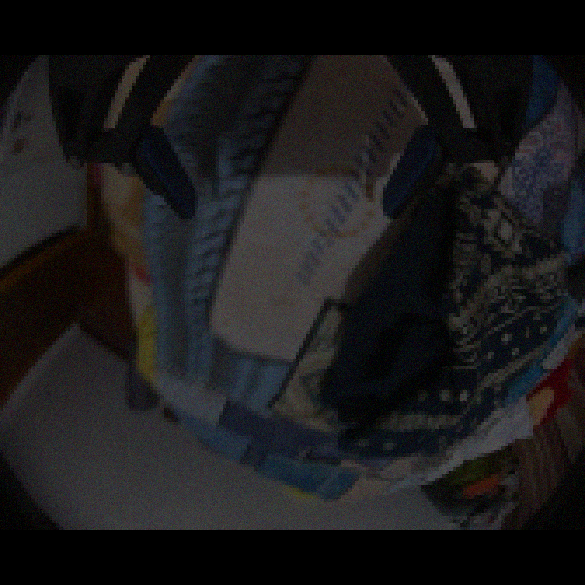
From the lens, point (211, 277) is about 174 mm away.
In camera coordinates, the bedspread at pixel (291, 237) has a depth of 159 mm.
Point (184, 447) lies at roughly 941 mm from the camera.
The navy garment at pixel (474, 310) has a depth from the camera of 102 mm.
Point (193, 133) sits 118 mm from the camera.
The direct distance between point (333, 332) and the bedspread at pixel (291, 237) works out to 94 mm.
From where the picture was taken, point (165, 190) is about 76 mm away.
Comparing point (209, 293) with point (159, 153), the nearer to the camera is point (159, 153).
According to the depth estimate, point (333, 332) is 196 mm from the camera.
